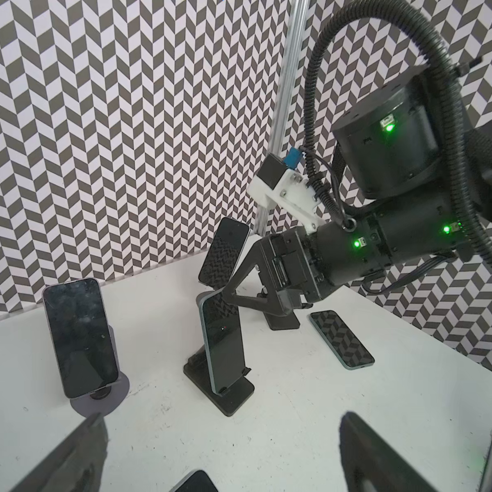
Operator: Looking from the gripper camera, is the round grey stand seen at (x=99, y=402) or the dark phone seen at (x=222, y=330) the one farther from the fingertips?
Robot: the round grey stand
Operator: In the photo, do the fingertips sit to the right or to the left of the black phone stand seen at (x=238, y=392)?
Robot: left
